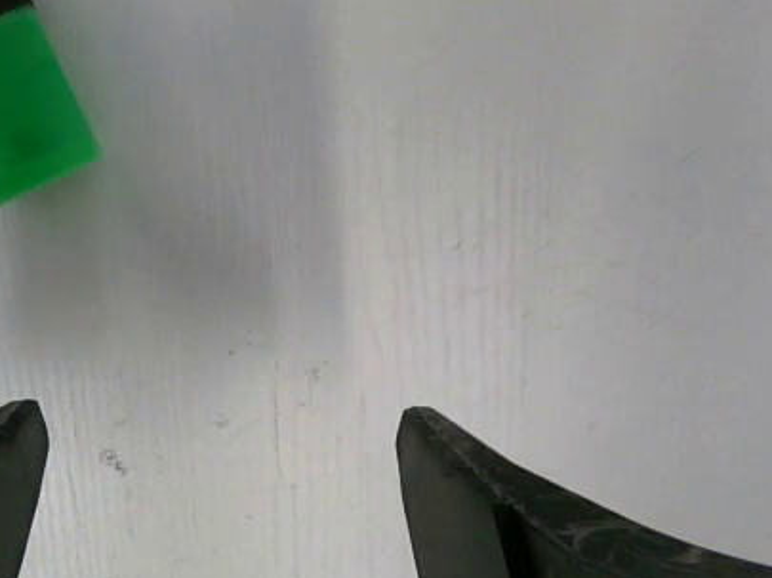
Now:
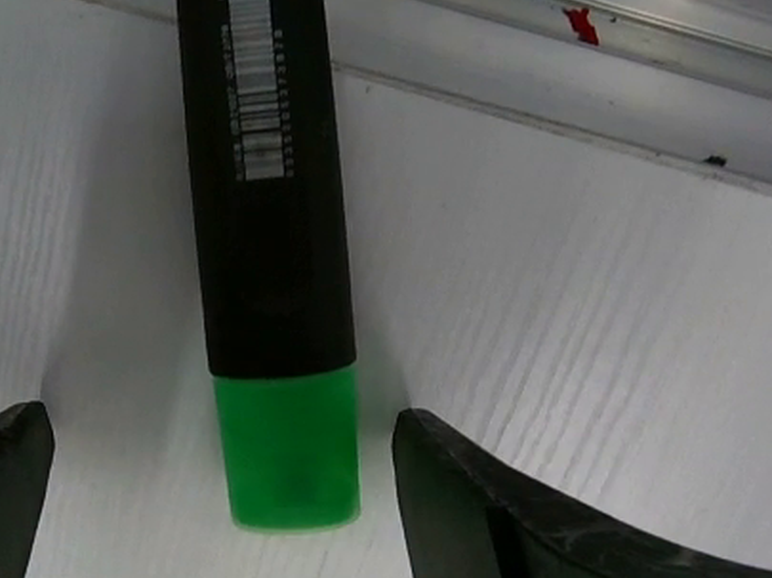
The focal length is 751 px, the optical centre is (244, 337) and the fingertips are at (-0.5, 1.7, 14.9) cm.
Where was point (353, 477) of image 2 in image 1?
[75, 112]
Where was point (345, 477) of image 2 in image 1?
[67, 115]
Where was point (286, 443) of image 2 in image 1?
out of view
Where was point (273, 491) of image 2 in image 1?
[2, 156]
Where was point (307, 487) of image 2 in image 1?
[34, 140]
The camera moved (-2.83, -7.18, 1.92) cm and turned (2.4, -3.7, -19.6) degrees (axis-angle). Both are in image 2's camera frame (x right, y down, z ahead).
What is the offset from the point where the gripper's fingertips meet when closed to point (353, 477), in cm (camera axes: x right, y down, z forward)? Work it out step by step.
Match in image 1: (75, 112)
Lens distortion: small
Without the rotation = (75, 112) rotated by (-2.4, 3.7, 19.6) degrees = (204, 113)
Disparity in y = 113 - 477 = -364 px
Pixels from centre = 113 - 337 = -224 px
Depth = (focal length * move down - pixels from centre * move ahead) / disparity = (751 * (-7.18) - (-224) * 1.92) / (-364) = (-5392.18 - (-430.08)) / (-364) = -4962.1 / (-364) = 13.6 cm
Right of the camera = (x - centre x) * depth / focal length = (353 - 244) * 13.6 / 751 = 2.0 cm
Down from the camera = (y - centre y) * depth / focal length = (477 - 337) * 13.6 / 751 = 2.5 cm
From the fingertips = (right, down, depth) - fingertips = (2.0, 2.5, 13.6) - (-0.5, 1.7, 14.9) = (2.5, 0.8, -1.3) cm
Between the fingers? maybe
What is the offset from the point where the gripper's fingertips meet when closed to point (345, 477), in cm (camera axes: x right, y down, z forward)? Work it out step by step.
Match in image 1: (67, 115)
Lens distortion: small
Without the rotation = (67, 115) rotated by (-2.4, 3.7, 19.6) degrees = (196, 113)
Disparity in y = 113 - 477 = -364 px
Pixels from centre = 113 - 337 = -224 px
Depth = (focal length * move down - pixels from centre * move ahead) / disparity = (751 * (-7.18) - (-224) * 1.92) / (-364) = (-5392.18 - (-430.08)) / (-364) = -4962.1 / (-364) = 13.6 cm
Right of the camera = (x - centre x) * depth / focal length = (345 - 244) * 13.6 / 751 = 1.8 cm
Down from the camera = (y - centre y) * depth / focal length = (477 - 337) * 13.6 / 751 = 2.5 cm
From the fingertips = (right, down, depth) - fingertips = (1.8, 2.5, 13.6) - (-0.5, 1.7, 14.9) = (2.3, 0.8, -1.3) cm
Between the fingers? maybe
